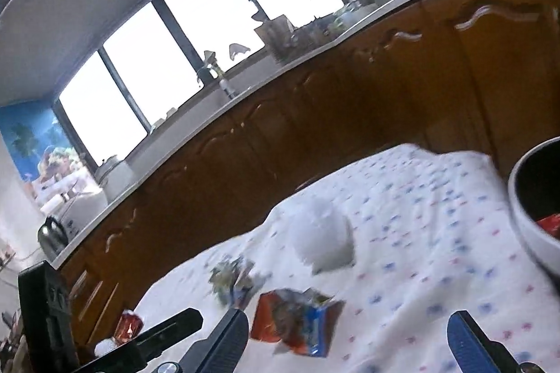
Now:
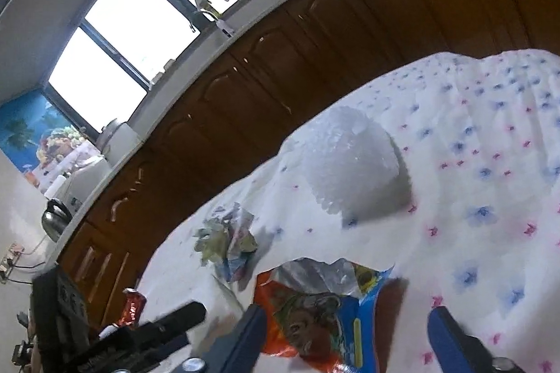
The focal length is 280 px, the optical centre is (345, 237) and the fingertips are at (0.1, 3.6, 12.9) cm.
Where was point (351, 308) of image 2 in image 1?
[313, 313]
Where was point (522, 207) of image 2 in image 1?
[413, 263]
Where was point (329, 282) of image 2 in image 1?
[302, 299]
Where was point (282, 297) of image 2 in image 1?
[276, 301]
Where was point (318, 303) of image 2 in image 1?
[295, 308]
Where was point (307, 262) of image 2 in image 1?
[290, 291]
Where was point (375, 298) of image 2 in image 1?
[325, 310]
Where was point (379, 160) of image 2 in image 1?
[336, 235]
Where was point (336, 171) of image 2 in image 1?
[310, 240]
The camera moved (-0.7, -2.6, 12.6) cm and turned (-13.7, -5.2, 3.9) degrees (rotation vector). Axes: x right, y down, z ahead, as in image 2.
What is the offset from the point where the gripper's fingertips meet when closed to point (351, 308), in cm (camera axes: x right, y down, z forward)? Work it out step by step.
Match in image 1: (313, 313)
Lens distortion: small
Corrected for the turn = (313, 313) rotated by (13.7, 5.2, -3.9) degrees = (342, 245)
Shift in y = 245 - 308 = -63 px
Pixels from centre = 245 - 237 = 8 px
Depth = (focal length * move down - pixels from centre * move ahead) / shift = (280 * (-2.6) - 8 * 12.6) / (-63) = (-728 - 100.8) / (-63) = -828.8 / (-63) = 13.2 cm
Right of the camera ~ 0.3 cm
Down from the camera ~ 3.5 cm
From the fingertips = (right, down, depth) - fingertips = (0.3, 3.5, 13.2) - (0.1, 3.6, 12.9) = (0.2, -0.1, 0.3) cm
Would closing now pinch that exact spot? yes
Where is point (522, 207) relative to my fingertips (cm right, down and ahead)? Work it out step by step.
Match in image 1: (413, 263)
Lens distortion: too large to triangulate
Depth ~ 12.5 cm
Right of the camera ~ 9.3 cm
Down from the camera ~ -1.5 cm
From the fingertips = (right, down, depth) - fingertips = (9.3, -1.5, 12.5) - (0.1, 3.6, 12.9) = (9.2, -5.1, -0.4) cm
Would closing now pinch that exact spot? no
